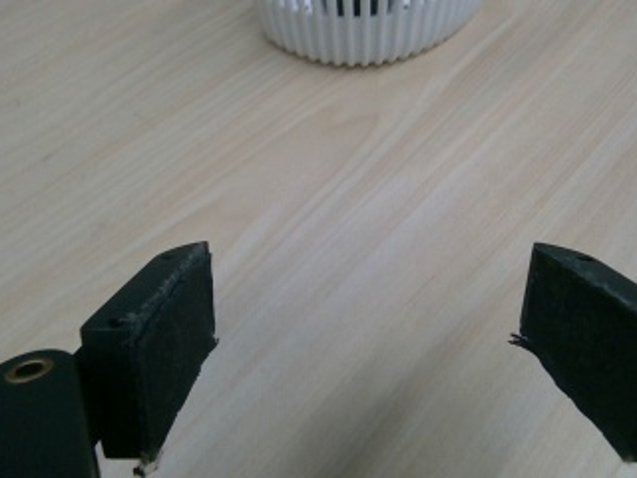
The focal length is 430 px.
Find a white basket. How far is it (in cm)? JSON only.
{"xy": [341, 32], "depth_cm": 20.9}
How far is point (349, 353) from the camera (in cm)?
15.4
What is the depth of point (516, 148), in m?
0.196
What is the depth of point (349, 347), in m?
0.155
